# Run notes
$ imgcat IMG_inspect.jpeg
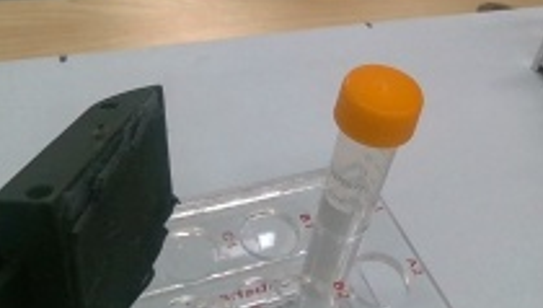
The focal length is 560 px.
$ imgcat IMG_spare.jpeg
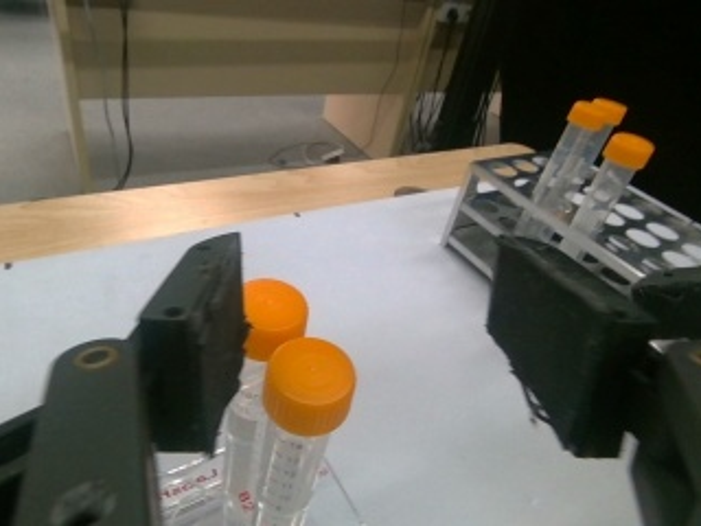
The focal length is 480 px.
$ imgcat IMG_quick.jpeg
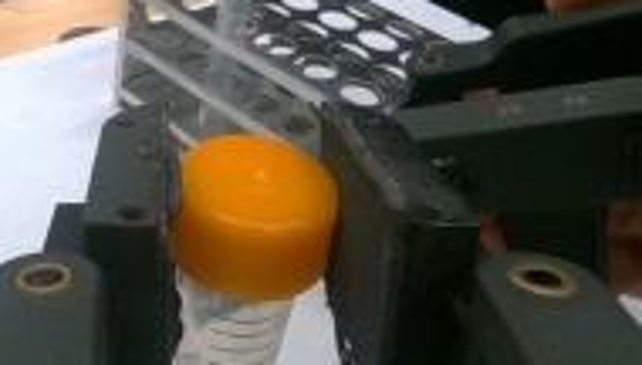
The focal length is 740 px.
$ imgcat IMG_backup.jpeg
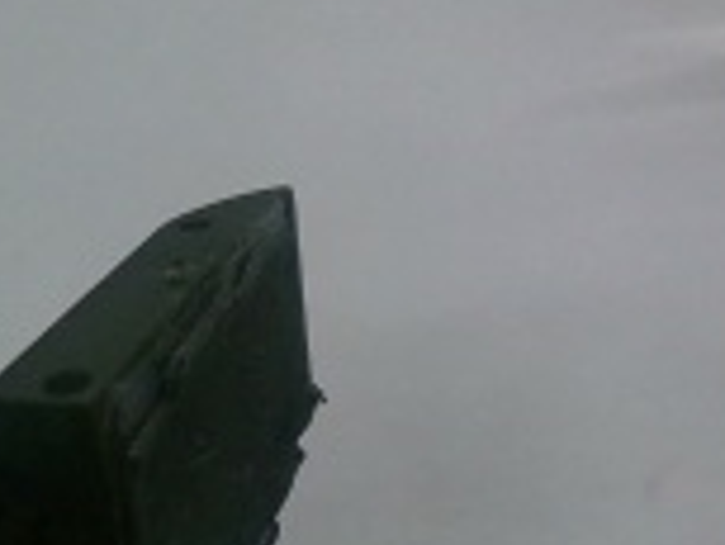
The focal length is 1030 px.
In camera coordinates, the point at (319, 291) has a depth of 203 millimetres.
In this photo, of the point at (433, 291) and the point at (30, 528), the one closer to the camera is the point at (30, 528).
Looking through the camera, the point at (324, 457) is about 178 millimetres away.
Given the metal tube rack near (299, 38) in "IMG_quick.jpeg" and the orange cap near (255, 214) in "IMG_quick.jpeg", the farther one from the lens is the metal tube rack.
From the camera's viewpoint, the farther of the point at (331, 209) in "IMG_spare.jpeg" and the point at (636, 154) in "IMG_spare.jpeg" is the point at (331, 209) in "IMG_spare.jpeg".
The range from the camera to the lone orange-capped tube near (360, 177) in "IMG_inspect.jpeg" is 148 millimetres.
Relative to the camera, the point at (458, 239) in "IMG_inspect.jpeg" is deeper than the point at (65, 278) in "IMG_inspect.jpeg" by 191 millimetres.
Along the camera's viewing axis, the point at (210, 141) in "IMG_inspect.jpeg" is 290 millimetres out.
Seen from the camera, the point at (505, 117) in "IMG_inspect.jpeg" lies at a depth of 328 millimetres.
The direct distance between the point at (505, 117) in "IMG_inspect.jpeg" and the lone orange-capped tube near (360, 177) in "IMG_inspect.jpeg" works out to 217 millimetres.
